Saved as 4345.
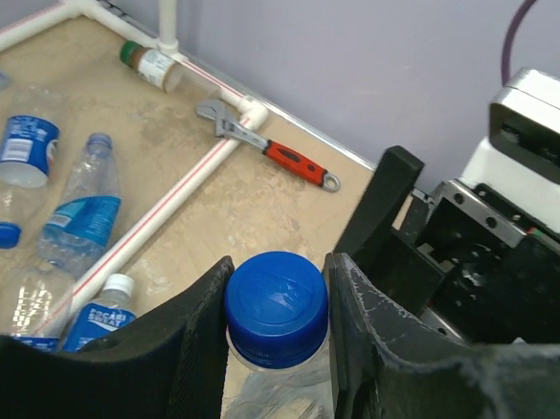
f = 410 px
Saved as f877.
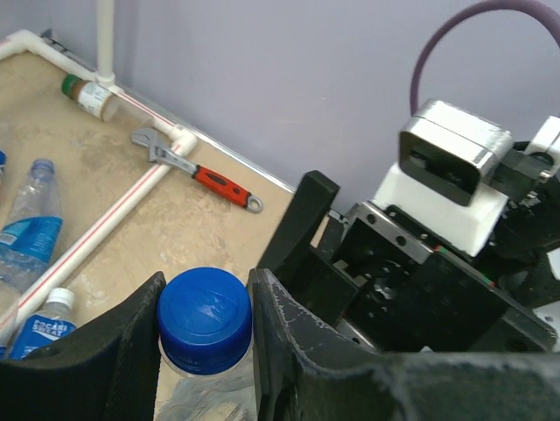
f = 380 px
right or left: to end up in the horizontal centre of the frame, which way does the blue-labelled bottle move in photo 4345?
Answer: Right.
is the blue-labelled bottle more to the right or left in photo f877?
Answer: Left.
